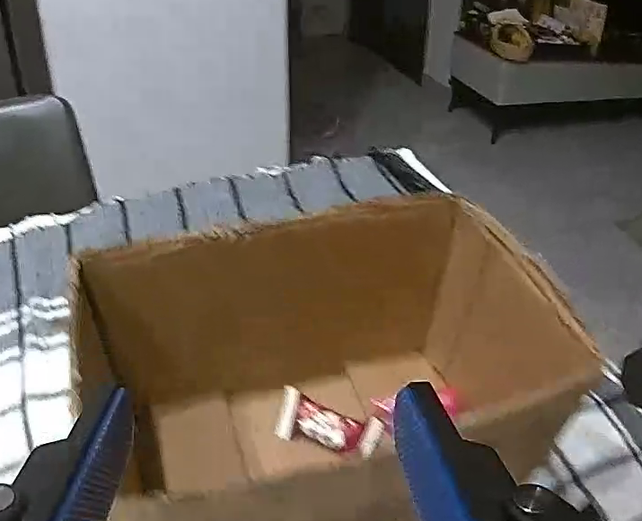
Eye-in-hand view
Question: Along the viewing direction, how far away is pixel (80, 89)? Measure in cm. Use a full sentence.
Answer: Pixel (80, 89) appears at a camera distance of 119.5 centimetres.

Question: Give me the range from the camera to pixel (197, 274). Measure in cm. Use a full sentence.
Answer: Measured from the camera, pixel (197, 274) is 30.0 centimetres away.

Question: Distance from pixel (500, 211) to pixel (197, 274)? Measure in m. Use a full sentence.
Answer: The direct distance between pixel (197, 274) and pixel (500, 211) works out to 1.770 metres.

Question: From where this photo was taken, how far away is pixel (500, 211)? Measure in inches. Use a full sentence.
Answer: From the lens, pixel (500, 211) is about 75.1 inches away.

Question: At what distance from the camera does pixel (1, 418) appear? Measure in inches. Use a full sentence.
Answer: The distance between the lens and pixel (1, 418) is 14.0 inches.

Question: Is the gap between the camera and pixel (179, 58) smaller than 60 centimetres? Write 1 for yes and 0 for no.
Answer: 0

